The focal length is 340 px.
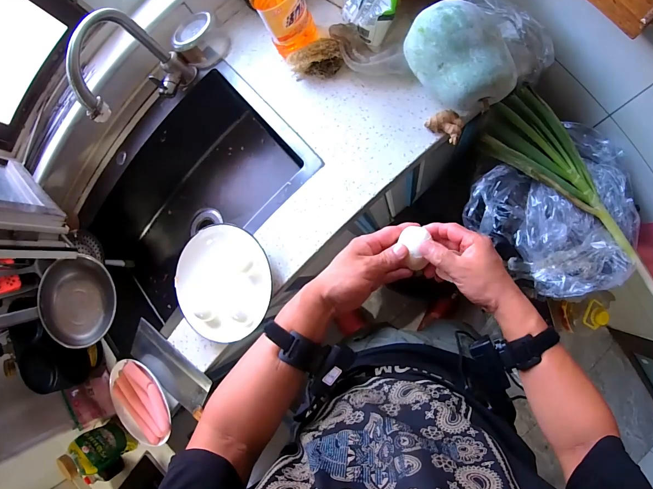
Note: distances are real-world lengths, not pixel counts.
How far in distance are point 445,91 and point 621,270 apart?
474mm

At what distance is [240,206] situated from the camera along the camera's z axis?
33.19 inches

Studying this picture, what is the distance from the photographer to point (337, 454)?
26.7 centimetres

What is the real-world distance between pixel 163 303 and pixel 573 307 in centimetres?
149.8

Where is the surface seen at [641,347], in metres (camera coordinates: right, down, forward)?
(1.185, 0.377, 0.820)

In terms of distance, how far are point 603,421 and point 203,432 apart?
0.429 metres

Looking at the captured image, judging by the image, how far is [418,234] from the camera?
38.9 centimetres

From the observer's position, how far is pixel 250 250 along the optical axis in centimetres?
54.8

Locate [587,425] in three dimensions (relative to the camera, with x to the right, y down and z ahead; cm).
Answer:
(26.3, 18.7, 23.3)

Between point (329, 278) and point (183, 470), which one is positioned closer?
point (183, 470)

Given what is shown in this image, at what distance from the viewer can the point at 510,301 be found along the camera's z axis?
328mm

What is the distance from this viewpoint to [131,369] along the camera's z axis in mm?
616

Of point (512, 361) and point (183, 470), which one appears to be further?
point (512, 361)

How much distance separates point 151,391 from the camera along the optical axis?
59.7 centimetres

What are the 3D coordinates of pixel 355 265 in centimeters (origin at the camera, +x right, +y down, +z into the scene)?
(3.2, 2.3, 37.6)

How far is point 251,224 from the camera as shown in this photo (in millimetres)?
591

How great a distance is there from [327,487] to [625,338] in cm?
139.5

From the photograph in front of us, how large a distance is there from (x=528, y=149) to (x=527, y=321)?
0.368 metres

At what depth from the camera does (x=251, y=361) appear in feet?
1.153

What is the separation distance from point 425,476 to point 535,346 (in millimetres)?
196
